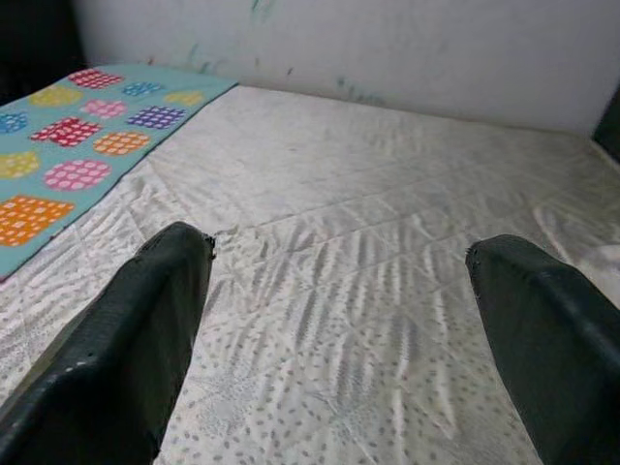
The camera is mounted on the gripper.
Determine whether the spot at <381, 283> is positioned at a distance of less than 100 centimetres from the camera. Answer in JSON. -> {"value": true}
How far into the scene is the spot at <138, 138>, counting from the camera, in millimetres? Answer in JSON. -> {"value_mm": 1016}
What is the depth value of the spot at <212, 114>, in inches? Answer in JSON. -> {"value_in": 46.4}
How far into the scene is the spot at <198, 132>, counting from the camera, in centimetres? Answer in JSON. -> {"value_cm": 108.0}
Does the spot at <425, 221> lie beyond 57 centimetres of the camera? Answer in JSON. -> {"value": true}
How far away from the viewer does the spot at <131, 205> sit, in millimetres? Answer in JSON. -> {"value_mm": 791}
